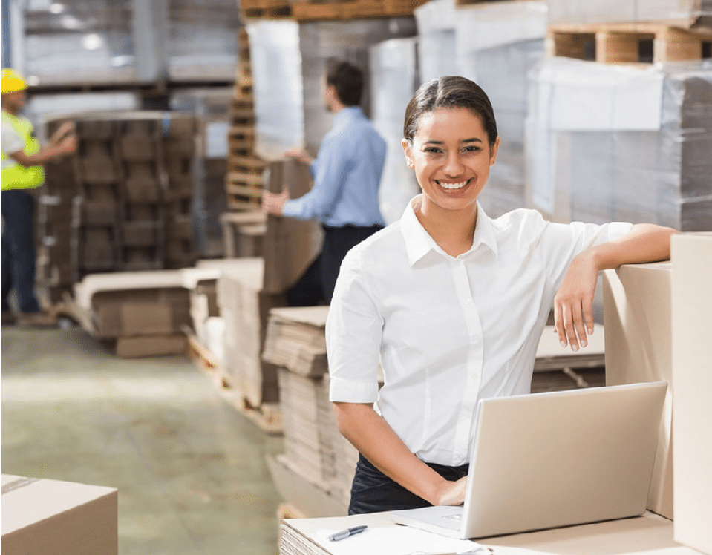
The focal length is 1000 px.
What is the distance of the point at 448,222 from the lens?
1903 millimetres

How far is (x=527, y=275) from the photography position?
1923mm

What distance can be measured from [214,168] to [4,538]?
811 cm

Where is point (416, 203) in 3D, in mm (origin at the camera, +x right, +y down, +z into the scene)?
(118, -145, 1974)

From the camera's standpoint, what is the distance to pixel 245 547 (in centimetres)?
381

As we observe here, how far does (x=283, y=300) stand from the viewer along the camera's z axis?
5309 mm

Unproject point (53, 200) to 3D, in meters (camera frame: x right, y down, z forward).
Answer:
(-2.60, -0.66, 8.62)

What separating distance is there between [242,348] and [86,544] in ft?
11.9

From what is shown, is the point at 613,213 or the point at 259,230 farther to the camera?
the point at 259,230

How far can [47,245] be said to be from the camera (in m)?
8.75

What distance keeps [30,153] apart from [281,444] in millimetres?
4470

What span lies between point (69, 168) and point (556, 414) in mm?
7709

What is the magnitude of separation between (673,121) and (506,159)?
1226 millimetres

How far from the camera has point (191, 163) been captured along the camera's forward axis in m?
8.50

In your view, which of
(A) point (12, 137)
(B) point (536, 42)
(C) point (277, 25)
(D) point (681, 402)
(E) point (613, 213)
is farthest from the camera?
(A) point (12, 137)

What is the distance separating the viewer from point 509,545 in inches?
59.8

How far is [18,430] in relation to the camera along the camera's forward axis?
5.40 metres

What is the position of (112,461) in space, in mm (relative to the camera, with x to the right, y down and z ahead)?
(-1185, 894, 4883)

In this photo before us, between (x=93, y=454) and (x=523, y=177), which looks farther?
(x=93, y=454)

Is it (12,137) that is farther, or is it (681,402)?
(12,137)

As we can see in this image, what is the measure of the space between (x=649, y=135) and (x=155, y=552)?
230 cm

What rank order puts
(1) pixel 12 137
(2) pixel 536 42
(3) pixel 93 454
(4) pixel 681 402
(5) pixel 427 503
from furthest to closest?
(1) pixel 12 137
(3) pixel 93 454
(2) pixel 536 42
(5) pixel 427 503
(4) pixel 681 402

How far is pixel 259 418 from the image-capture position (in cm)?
552
